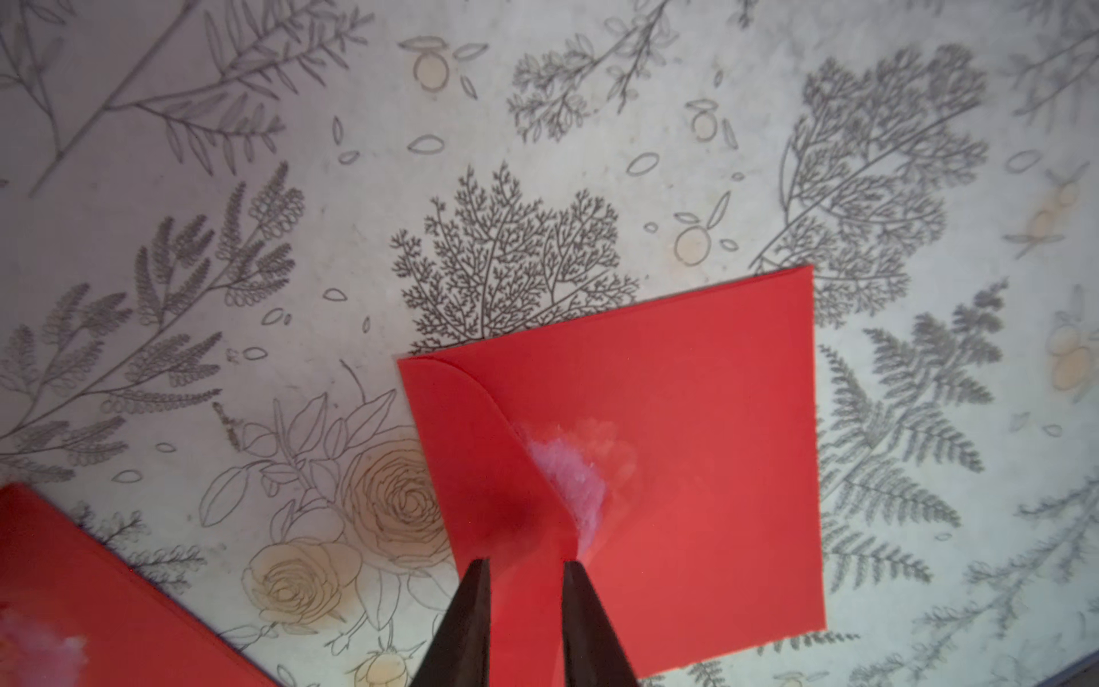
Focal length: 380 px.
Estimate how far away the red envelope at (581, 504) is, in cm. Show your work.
Actual size ≈ 10.8 cm
Edge pixels: (447, 535), (816, 450)
Size in the image = sqrt((816 - 447)^2 + (535 - 450)^2) = 379 px
Depth = focal length * actual size / size in the image = 380 * 10.8 / 379 = 10.8 cm
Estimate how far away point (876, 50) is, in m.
0.090
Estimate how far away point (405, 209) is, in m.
0.090
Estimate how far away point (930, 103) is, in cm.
9.3
